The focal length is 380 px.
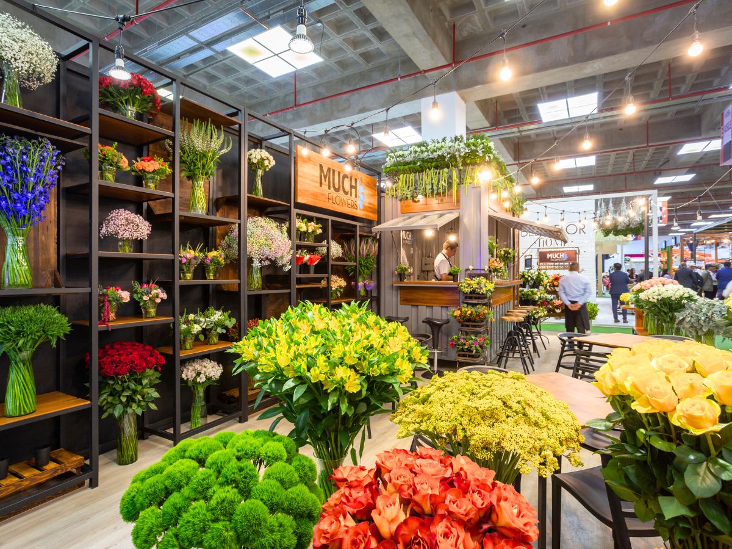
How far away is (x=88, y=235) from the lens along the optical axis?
114 inches

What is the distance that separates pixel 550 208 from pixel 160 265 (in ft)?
41.6

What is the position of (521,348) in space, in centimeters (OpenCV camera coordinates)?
(226, 107, 559)

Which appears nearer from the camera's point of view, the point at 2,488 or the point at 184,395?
the point at 2,488

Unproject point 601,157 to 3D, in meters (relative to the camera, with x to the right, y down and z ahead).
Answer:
(6.44, -3.22, 10.54)

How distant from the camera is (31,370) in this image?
8.15 feet

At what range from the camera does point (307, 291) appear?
539 cm

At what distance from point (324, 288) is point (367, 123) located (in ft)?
13.3

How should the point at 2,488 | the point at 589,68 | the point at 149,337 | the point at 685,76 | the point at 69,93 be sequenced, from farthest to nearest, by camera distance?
the point at 685,76 > the point at 589,68 > the point at 149,337 > the point at 69,93 > the point at 2,488

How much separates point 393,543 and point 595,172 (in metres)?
14.2

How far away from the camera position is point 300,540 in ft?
2.48

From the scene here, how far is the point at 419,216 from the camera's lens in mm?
6391

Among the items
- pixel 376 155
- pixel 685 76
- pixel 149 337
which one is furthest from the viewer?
pixel 376 155

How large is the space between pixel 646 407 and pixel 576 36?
6.69 m

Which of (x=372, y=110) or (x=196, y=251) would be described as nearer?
(x=196, y=251)

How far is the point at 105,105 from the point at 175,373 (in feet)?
7.40

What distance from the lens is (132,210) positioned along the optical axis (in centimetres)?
340

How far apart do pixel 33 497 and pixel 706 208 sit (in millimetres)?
22803

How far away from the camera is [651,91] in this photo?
24.5ft

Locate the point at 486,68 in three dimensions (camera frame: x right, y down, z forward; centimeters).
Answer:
(191, -326, 609)

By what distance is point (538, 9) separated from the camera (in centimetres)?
549

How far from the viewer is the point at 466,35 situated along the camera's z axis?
6113mm
